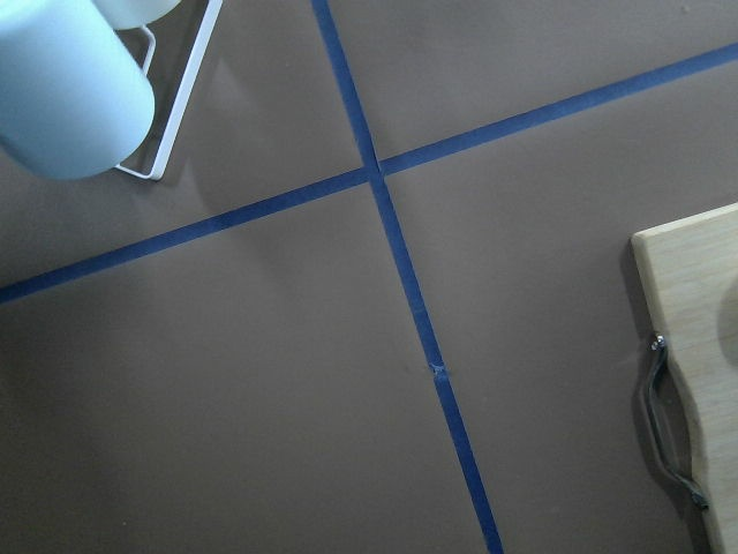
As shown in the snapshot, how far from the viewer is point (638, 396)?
340mm

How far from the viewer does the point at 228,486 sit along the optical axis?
36.0 centimetres

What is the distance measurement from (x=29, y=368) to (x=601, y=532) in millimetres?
394

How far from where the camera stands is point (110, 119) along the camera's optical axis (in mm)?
237

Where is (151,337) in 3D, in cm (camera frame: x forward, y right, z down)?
(35.3, -14.3, 3.8)

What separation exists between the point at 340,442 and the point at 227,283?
128 mm

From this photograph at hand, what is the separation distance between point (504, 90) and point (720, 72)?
12.9 centimetres

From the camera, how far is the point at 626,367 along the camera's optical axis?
13.35 inches

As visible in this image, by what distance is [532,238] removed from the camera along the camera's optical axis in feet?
1.098

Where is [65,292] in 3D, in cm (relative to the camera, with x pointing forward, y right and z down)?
(35.3, -20.0, 0.8)

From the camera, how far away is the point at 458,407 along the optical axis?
34.7 centimetres

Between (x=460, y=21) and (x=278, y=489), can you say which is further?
(x=278, y=489)

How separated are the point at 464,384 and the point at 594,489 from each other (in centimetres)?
10.9

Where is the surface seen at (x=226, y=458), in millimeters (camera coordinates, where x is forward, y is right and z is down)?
(358, -95, 119)

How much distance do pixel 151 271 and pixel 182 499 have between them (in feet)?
0.507

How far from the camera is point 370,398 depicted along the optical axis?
13.76 inches

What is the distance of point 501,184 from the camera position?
1.091 ft

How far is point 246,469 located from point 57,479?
13.2 cm

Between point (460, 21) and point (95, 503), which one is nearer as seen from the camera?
point (460, 21)

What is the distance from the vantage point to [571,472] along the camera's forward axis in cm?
34.7
